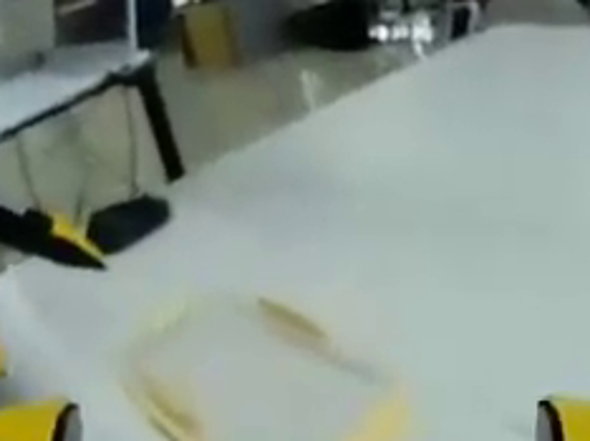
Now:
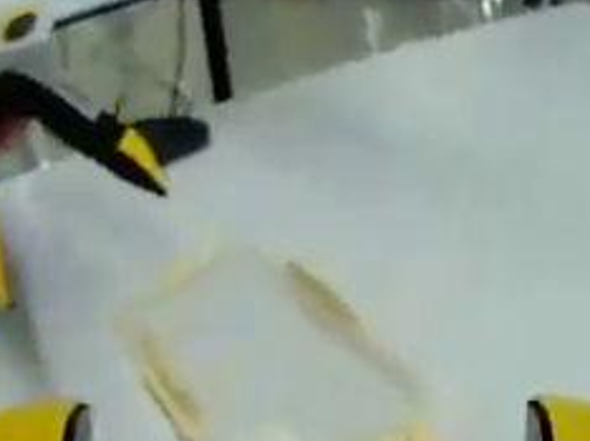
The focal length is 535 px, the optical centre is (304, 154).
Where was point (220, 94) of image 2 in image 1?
[173, 173]
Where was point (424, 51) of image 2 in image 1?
[362, 99]
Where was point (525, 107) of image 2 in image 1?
[453, 129]
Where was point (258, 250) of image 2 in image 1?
[229, 295]
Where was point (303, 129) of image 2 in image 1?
[253, 188]
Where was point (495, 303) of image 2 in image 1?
[445, 297]
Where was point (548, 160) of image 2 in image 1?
[478, 169]
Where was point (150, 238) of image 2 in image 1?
[131, 302]
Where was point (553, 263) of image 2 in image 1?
[493, 254]
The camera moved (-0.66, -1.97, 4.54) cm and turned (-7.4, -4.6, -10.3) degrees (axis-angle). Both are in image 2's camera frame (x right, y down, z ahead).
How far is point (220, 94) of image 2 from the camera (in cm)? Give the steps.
In image 1: (173, 173)
Lens distortion: small
Corrected for the turn = (173, 173) rotated by (7.4, 4.6, 10.3) degrees = (222, 85)
Parallax in y = 85 - 94 = -9 px, too small to triangulate
Depth ~ 85.8 cm
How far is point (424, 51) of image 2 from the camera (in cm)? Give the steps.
In image 1: (362, 99)
Lens distortion: small
Corrected for the turn = (362, 99) rotated by (7.4, 4.6, 10.3) degrees = (423, 43)
Parallax in y = 43 - 51 = -8 px, too small to triangulate
Depth ~ 73.0 cm
